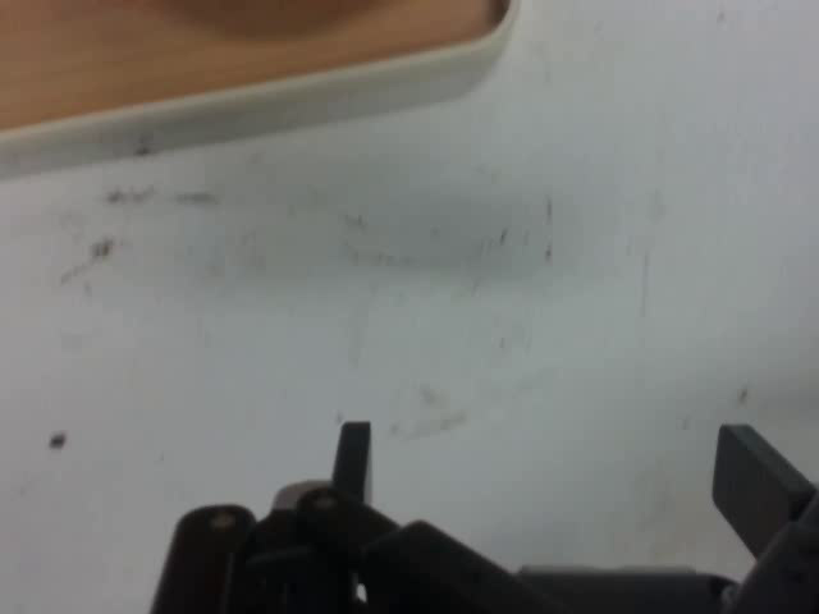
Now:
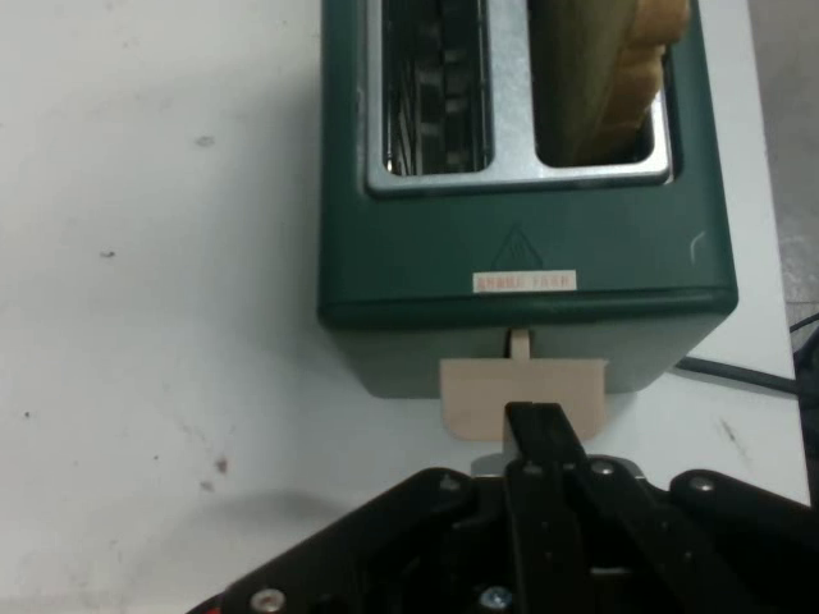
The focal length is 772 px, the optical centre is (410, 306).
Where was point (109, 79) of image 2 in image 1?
out of view
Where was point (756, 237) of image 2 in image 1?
out of view
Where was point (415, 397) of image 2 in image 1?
out of view
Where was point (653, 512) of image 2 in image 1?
on the gripper
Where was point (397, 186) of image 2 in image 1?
out of view
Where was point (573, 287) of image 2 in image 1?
out of view
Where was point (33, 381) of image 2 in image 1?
out of view
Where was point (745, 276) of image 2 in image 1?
out of view
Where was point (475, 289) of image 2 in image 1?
out of view
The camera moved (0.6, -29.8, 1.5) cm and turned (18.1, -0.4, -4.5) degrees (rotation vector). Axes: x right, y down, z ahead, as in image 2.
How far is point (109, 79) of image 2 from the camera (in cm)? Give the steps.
Match in image 1: out of view, so can't triangulate
Depth ≈ 44.0 cm
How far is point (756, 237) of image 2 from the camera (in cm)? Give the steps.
Match in image 1: out of view, so can't triangulate
Depth ≈ 38.5 cm
